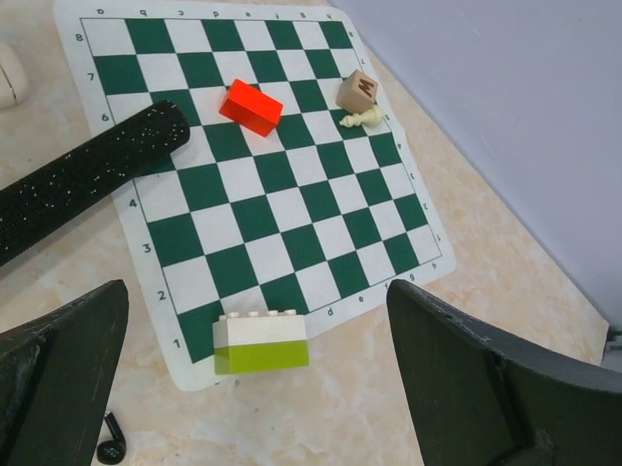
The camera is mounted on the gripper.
lateral correction for the black earbud at pixel (114, 446) (centimeters) = left 9
depth at the black earbud at pixel (114, 446) (centimeters) = 27
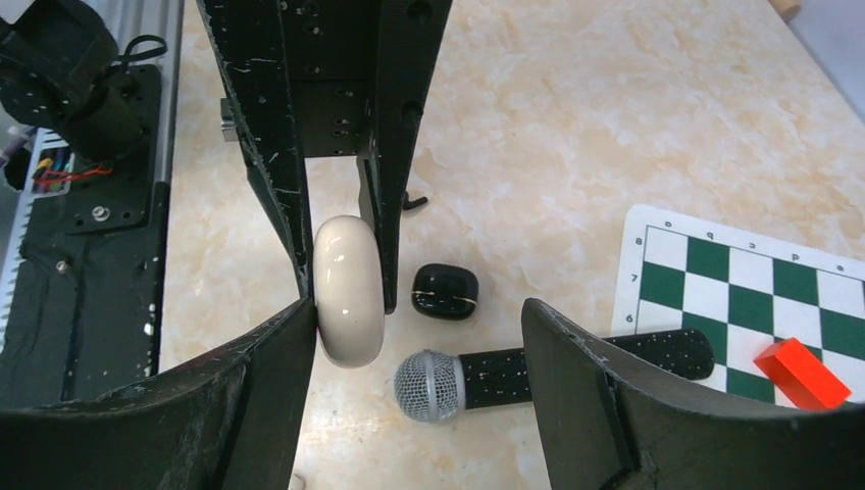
depth at the black glittery microphone at pixel (446, 385) (centimeters) = 30
